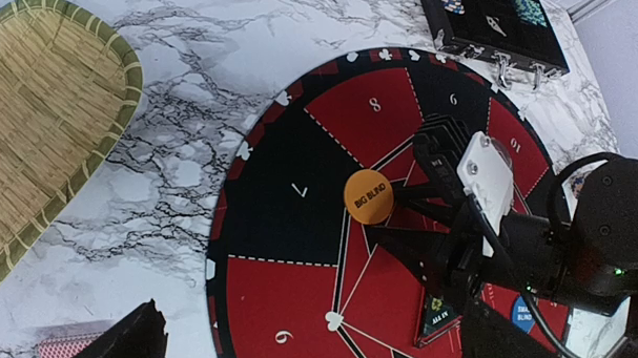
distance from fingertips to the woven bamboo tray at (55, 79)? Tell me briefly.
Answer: 26.8 cm.
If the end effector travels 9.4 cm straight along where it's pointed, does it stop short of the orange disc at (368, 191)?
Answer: Yes
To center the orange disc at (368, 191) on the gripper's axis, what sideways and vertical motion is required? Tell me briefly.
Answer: Move 5.1 cm to the right and 8.0 cm down.
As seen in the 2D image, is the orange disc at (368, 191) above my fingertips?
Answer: Yes.
